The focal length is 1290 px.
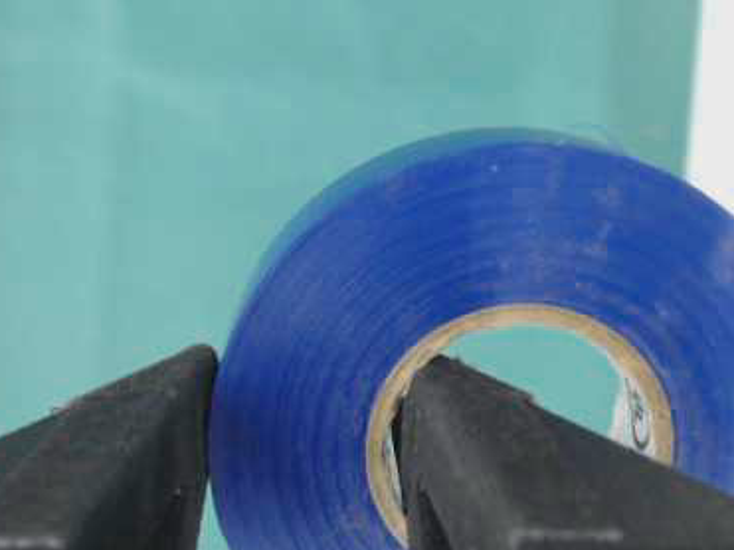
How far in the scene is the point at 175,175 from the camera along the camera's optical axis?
1.076 feet

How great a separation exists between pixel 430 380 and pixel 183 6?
21.2cm

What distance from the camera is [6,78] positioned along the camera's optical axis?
1.047 ft

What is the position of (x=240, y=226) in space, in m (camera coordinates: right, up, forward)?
(-0.033, 0.013, 0.332)

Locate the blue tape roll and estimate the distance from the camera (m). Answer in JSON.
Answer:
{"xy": [521, 226], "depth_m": 0.153}

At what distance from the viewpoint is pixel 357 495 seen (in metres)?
0.15

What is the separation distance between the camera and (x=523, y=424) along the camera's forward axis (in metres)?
0.12

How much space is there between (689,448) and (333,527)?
0.04m

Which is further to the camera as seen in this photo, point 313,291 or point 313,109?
point 313,109

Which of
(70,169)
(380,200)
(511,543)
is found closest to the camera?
(511,543)

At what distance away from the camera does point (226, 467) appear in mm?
149

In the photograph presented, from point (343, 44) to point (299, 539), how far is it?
19.6 cm

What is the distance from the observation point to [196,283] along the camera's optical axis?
0.33 m

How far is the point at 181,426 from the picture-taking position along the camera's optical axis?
0.13m

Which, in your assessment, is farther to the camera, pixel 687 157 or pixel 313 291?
pixel 687 157

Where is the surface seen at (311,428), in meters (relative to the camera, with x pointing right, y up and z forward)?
(-0.007, -0.018, 0.152)

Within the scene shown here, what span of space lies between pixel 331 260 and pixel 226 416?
2.2cm

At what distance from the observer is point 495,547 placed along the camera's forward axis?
0.310ft
